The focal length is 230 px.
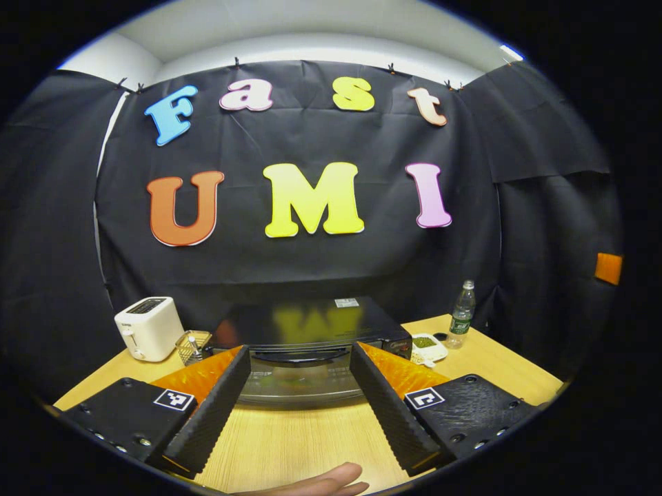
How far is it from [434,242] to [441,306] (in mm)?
309

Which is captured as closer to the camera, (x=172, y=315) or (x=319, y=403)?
(x=319, y=403)

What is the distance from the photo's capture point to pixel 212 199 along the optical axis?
650mm

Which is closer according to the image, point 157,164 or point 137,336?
point 137,336

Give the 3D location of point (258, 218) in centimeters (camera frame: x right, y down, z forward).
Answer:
(-23.4, -11.1, 68.9)

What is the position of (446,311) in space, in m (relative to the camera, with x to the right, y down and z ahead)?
(0.507, 0.303, 0.823)

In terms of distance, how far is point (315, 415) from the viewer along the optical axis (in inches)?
10.75

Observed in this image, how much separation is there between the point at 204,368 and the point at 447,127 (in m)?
1.134

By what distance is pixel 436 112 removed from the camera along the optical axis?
754 mm

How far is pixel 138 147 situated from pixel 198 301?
2.455 feet

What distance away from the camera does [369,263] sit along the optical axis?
29.21 inches

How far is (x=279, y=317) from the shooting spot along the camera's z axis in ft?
1.274

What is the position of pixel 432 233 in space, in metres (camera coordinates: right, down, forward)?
(0.390, -0.062, 0.778)

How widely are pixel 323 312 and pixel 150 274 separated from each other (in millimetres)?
647

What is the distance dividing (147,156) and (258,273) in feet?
2.257

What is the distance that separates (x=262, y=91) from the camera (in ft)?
2.150

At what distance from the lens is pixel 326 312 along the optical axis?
0.408m

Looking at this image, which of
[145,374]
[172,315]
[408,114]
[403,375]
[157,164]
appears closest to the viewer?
[403,375]

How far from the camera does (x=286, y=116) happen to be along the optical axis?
27.15 inches

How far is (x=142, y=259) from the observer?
569mm

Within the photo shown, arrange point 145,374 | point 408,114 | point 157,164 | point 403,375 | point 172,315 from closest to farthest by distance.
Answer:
point 403,375 < point 145,374 < point 172,315 < point 157,164 < point 408,114

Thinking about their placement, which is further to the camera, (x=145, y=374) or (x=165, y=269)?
(x=165, y=269)

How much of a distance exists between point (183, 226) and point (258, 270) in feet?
1.048
